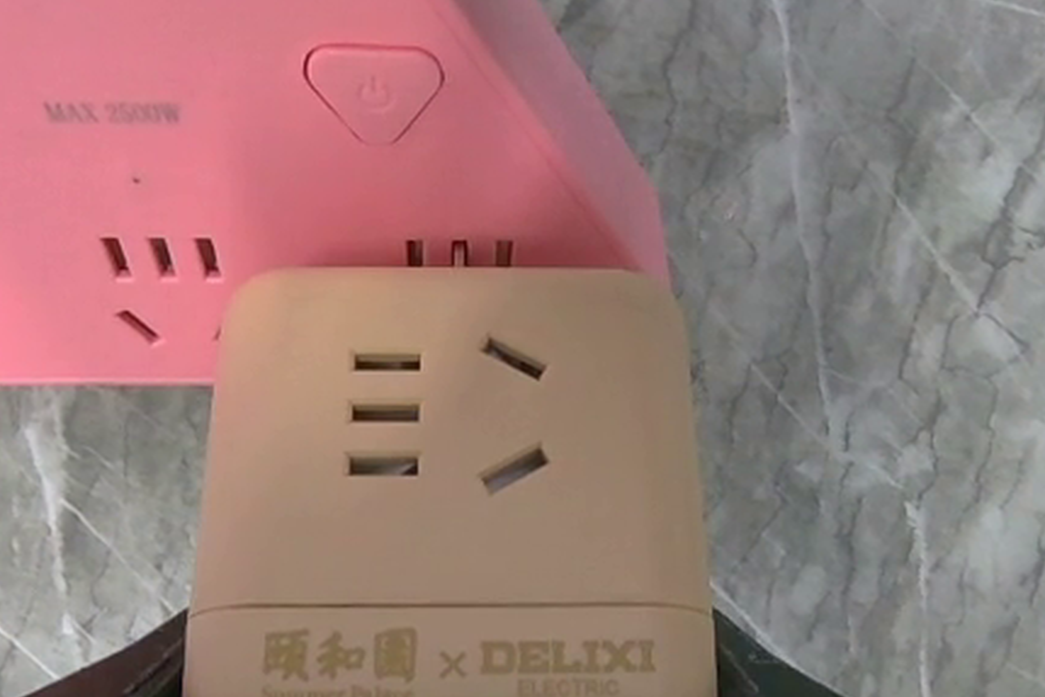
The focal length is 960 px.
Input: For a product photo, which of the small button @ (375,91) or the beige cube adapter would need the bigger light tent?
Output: the beige cube adapter
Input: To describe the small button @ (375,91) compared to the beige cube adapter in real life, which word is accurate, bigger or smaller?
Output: smaller
